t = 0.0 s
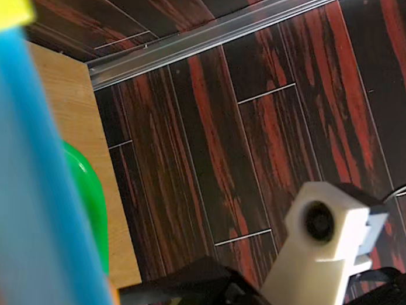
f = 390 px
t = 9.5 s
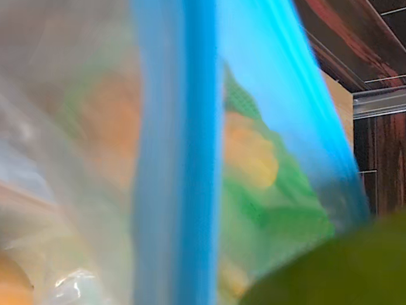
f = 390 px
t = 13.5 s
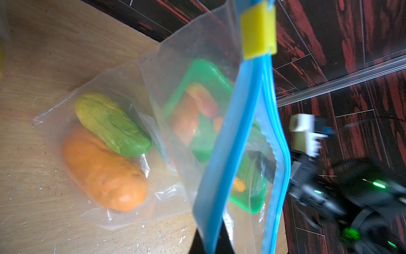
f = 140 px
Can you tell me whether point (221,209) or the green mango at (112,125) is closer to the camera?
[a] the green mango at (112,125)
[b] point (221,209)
b
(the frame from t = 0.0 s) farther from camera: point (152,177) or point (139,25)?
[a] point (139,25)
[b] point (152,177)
b
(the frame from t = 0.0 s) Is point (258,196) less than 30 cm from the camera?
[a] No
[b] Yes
a
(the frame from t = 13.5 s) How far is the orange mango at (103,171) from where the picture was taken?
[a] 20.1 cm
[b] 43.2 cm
a
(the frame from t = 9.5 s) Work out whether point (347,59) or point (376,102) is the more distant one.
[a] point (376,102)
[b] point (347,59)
a
